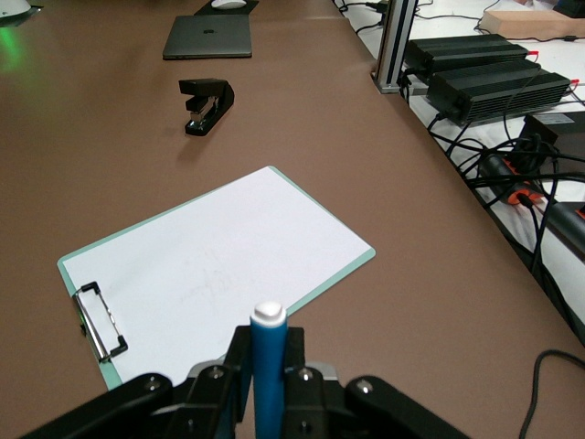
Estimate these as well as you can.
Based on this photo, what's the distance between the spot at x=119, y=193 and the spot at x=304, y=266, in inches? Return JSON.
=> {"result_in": 11.3}
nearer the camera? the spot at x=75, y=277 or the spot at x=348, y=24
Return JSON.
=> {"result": "spot at x=75, y=277"}
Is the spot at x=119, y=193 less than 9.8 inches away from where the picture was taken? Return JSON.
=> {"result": false}
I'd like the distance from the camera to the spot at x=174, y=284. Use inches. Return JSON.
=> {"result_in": 15.3}
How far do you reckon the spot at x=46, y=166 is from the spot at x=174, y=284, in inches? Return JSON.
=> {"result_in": 12.8}
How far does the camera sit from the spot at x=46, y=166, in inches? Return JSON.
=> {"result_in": 21.0}
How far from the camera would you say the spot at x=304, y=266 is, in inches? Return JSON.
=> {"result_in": 16.2}
